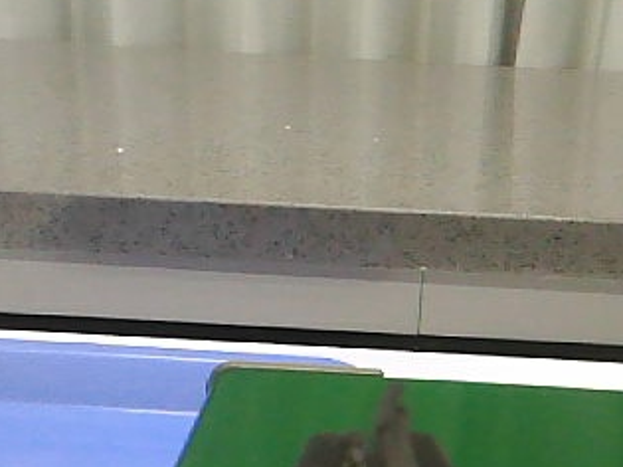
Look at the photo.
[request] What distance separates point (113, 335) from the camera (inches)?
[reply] 25.7 inches
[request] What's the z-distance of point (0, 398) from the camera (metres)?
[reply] 0.549 metres
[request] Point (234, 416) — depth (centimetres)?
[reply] 41.0 centimetres
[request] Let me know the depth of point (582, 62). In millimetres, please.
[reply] 1177 millimetres
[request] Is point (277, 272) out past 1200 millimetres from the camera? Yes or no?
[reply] No
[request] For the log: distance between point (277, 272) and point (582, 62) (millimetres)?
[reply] 695 millimetres
